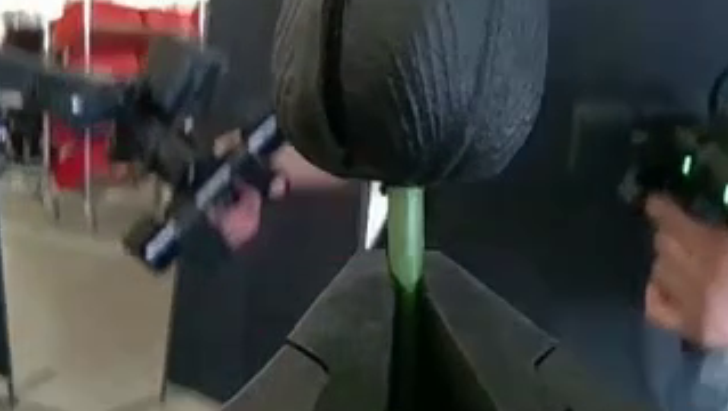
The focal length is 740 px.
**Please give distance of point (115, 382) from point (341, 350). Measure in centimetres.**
295.6

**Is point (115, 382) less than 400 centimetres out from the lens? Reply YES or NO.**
YES

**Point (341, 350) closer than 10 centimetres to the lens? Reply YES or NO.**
YES

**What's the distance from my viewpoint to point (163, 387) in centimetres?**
275.5

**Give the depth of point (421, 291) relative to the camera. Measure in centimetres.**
9.3

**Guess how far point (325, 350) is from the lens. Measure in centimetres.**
7.4

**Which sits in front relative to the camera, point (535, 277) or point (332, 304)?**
point (332, 304)

